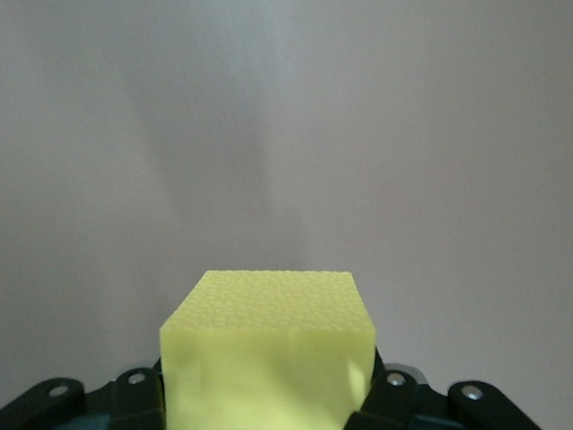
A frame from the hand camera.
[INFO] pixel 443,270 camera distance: 31.3 centimeters
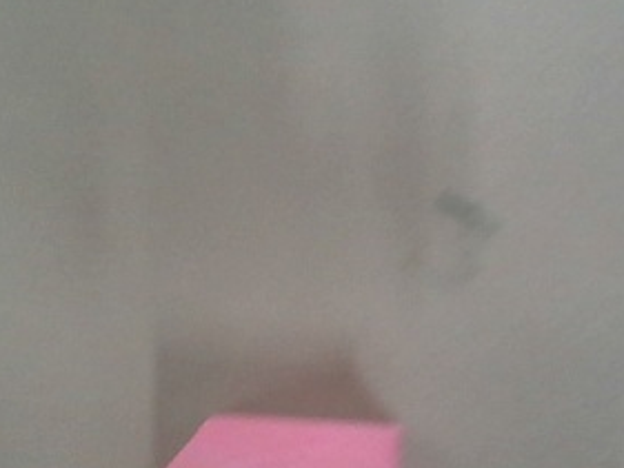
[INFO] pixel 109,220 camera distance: 27.0 centimeters
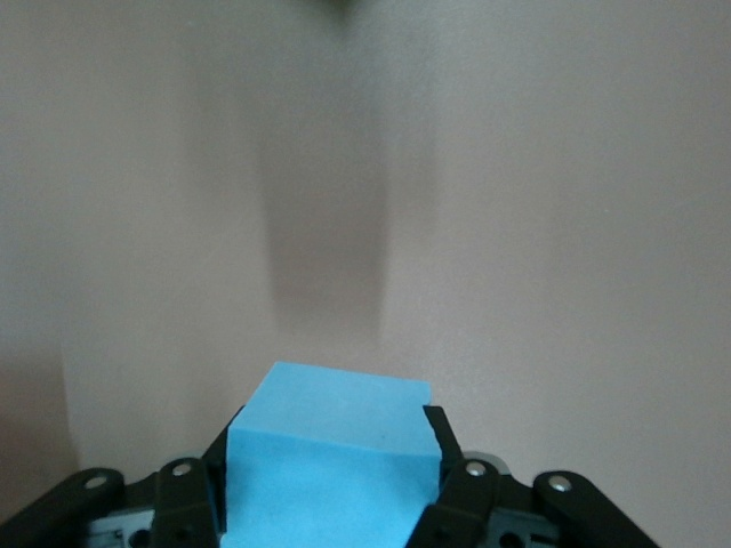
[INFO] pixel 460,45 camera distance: 25.3 centimeters
